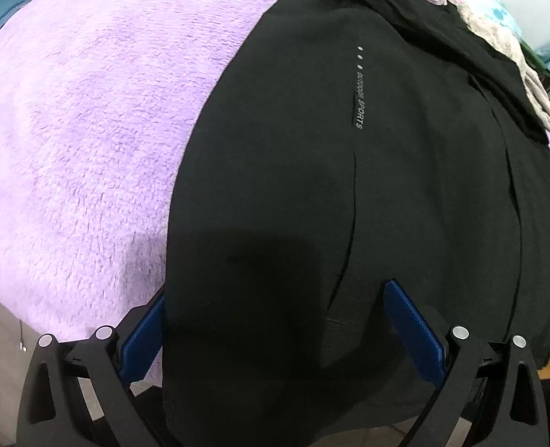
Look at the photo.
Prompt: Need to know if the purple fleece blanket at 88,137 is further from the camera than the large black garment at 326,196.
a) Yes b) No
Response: a

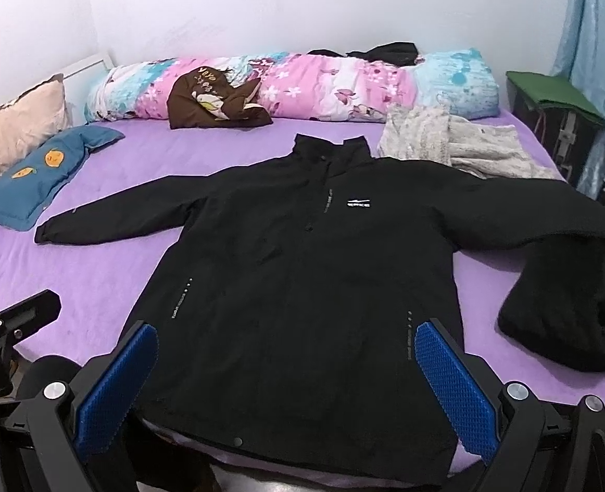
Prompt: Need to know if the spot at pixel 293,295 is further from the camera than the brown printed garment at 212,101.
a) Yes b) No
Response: b

